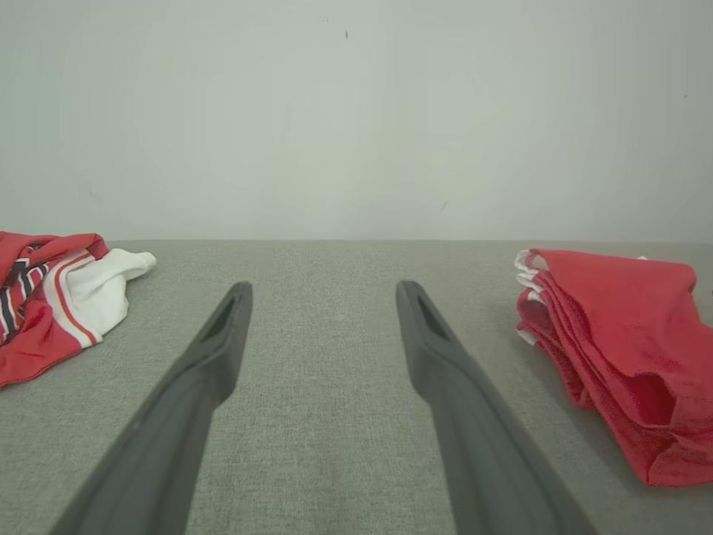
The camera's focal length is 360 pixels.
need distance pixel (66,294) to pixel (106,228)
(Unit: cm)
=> 34.3 cm
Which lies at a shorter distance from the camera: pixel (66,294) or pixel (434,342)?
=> pixel (434,342)
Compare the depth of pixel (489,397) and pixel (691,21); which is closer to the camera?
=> pixel (489,397)
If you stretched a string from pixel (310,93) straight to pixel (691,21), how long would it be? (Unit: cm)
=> 58.4 cm
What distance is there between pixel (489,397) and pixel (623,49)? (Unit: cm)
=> 71.3 cm
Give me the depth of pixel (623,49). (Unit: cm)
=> 56.8 cm
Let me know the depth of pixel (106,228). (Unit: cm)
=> 56.2 cm
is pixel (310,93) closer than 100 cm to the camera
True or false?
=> true
